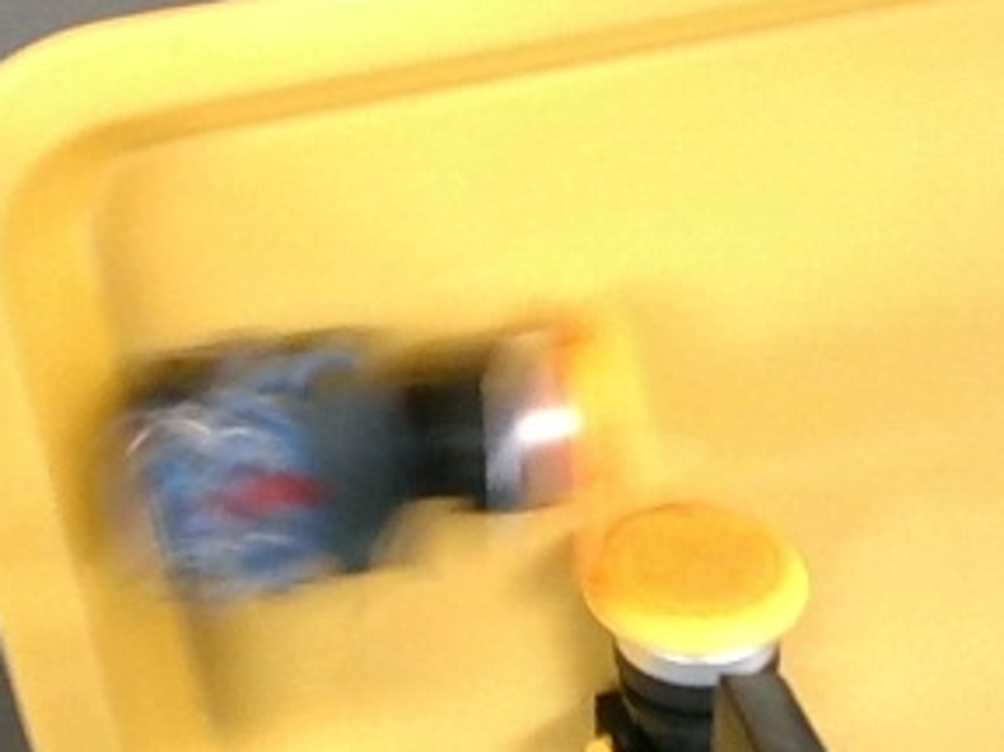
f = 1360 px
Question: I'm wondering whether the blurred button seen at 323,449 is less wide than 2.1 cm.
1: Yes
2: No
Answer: 2

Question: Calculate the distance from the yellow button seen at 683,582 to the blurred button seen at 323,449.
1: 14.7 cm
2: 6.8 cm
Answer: 2

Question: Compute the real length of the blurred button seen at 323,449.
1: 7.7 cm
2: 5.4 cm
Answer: 1

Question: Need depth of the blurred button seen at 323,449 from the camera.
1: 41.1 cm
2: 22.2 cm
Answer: 2

